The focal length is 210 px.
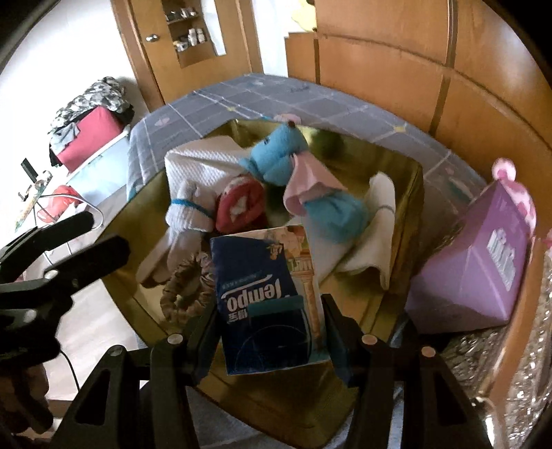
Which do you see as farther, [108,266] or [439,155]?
[439,155]

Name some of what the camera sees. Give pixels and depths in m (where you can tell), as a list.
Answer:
- purple box (483,269)
- blue tissue pack (267,301): 0.098 m
- folded white cloth (374,235): 0.155 m

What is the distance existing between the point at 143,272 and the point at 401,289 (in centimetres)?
23.8

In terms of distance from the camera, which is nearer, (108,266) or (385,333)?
(108,266)

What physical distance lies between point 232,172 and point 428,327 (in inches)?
10.25

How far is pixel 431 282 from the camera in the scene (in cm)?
11.1

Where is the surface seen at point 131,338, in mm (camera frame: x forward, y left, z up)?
(741, 640, -443)

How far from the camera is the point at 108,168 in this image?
1.10 meters

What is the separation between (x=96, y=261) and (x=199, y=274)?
11.3 centimetres

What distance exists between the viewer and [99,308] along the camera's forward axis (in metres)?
0.82

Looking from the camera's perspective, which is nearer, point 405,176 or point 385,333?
point 385,333

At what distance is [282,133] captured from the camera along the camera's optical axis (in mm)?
192

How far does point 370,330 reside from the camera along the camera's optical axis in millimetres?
151

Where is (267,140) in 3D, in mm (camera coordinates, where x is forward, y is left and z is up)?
(203, 4, 104)

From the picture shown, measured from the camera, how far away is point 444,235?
186 millimetres

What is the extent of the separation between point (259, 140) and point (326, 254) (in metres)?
0.22

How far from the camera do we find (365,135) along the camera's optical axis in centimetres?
30.5

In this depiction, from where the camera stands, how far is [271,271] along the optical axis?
10.4 centimetres
